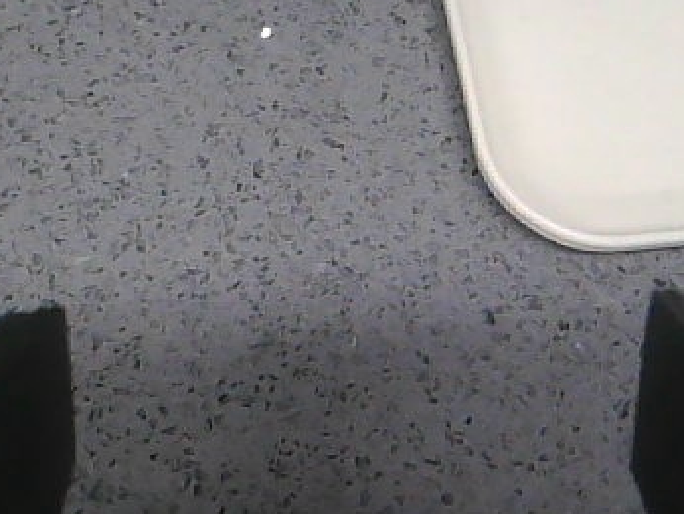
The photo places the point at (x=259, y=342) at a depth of 10.1 inches.
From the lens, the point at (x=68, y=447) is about 4.2 inches away.
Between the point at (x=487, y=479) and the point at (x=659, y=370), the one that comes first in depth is the point at (x=659, y=370).
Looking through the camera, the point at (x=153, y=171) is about 10.6 inches away.
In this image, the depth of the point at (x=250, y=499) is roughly 9.5 inches.
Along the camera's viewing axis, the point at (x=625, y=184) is 11.1 inches out.
